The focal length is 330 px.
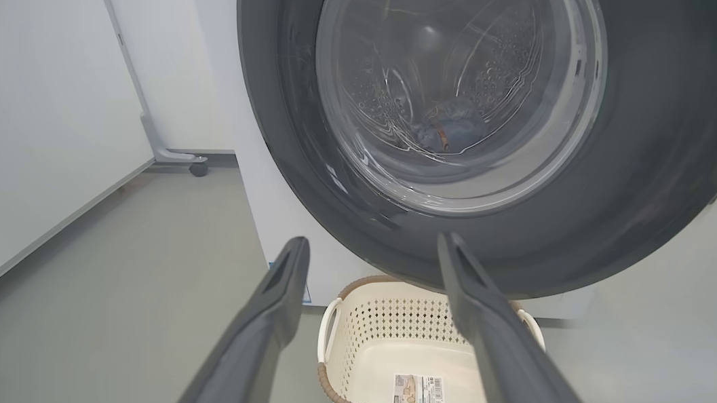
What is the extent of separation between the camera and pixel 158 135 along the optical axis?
3.740ft

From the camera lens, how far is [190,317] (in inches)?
26.42

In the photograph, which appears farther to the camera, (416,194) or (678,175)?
(416,194)

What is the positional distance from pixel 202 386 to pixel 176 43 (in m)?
1.136

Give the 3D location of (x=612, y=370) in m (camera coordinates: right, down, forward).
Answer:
(0.437, 0.290, 0.535)

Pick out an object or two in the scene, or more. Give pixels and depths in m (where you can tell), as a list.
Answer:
- basket [408, 352]: 0.580 m
- clothes [451, 131]

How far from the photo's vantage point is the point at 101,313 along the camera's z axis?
2.225 feet

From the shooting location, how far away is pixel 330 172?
47.3 cm

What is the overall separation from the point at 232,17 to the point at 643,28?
410 millimetres

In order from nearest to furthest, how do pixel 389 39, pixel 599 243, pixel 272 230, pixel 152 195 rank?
pixel 599 243, pixel 389 39, pixel 272 230, pixel 152 195

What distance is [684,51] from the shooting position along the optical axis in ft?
0.702

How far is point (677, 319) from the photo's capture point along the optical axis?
61.0 centimetres

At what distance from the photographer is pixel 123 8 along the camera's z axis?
0.912 metres

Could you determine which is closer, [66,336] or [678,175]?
[678,175]

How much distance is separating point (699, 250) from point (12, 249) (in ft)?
5.346

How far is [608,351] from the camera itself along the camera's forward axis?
56.3 centimetres

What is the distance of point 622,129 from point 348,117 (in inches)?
12.48

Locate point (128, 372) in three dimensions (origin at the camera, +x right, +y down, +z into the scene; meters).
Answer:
(-0.402, 0.300, 0.569)
